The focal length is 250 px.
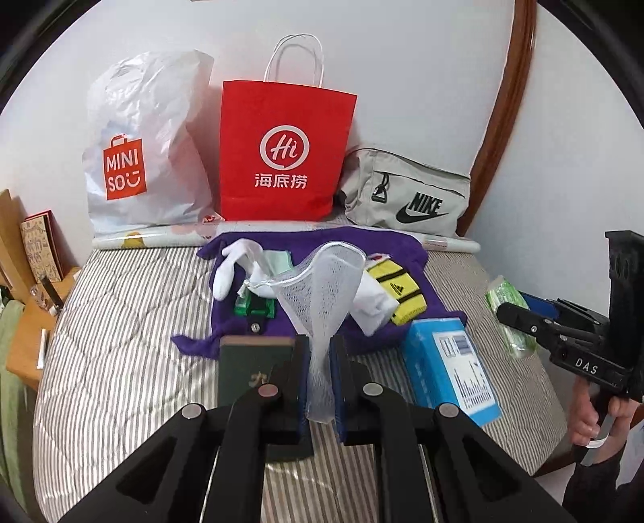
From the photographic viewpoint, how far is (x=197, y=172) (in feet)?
1.211

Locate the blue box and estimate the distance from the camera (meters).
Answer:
(455, 370), 0.245 meters

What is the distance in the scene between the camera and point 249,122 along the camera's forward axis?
0.333 meters

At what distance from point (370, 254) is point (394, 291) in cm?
10.0

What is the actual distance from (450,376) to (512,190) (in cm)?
63.0

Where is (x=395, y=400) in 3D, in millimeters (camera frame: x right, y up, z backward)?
(24, -38, -68)

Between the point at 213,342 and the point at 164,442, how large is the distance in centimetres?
20.6

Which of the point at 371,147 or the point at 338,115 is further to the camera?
the point at 371,147

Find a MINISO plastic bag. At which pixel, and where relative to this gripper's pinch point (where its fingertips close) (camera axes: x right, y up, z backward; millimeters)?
[141,148], offset (-263, 230, -128)

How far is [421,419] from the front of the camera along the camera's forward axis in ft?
0.210

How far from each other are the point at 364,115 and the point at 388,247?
1.037 ft

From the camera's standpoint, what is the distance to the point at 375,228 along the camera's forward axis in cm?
46.0

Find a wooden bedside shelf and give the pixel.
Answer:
[24,289]

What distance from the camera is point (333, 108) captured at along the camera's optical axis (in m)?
0.346

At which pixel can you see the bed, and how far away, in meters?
[120,341], 0.242 meters

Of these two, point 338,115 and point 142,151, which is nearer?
point 142,151

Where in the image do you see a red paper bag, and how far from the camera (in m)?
(284, 153), 0.387 m

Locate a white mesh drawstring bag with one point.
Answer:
(322, 289)

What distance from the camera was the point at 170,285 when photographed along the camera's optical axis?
32.7 cm

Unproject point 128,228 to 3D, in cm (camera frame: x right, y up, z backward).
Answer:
(-33.6, 9.0, -33.6)

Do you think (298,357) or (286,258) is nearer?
(298,357)

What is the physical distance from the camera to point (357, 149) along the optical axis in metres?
0.454

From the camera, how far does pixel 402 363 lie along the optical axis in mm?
312
